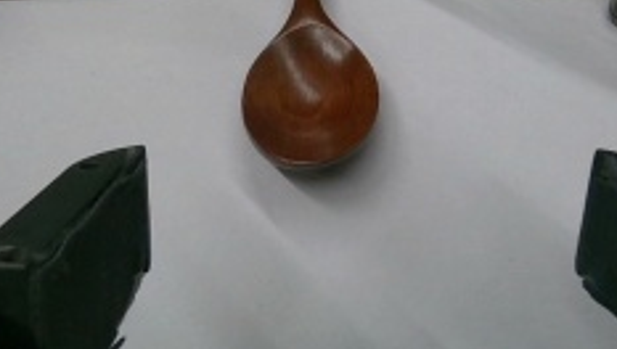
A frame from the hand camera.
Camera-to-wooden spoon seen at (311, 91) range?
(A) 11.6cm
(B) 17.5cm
B

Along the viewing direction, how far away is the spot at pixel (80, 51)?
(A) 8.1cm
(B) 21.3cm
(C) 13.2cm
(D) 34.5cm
B

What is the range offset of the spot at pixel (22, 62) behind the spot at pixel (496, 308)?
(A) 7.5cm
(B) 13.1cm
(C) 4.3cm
A

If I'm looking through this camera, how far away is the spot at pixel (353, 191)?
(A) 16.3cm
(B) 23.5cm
A

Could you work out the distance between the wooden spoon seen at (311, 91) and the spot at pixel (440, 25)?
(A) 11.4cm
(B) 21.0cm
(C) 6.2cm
C

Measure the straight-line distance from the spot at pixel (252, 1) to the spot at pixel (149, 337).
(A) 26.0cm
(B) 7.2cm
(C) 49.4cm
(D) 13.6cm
D

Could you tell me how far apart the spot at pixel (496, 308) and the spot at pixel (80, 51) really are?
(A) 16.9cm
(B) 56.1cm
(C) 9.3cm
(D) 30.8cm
A

